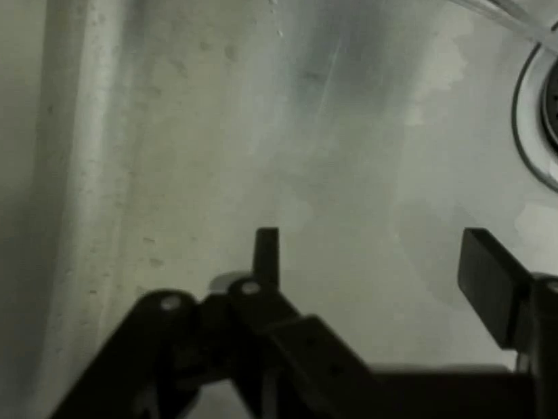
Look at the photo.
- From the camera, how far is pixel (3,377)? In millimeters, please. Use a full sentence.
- The camera depth at pixel (3,377) is 290 mm.
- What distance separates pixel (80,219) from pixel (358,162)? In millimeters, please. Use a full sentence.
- The vector from pixel (80,219) to pixel (358,162) has a length of 168 mm.
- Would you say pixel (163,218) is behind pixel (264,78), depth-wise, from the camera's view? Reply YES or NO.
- YES
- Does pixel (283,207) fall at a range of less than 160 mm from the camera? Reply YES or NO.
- NO
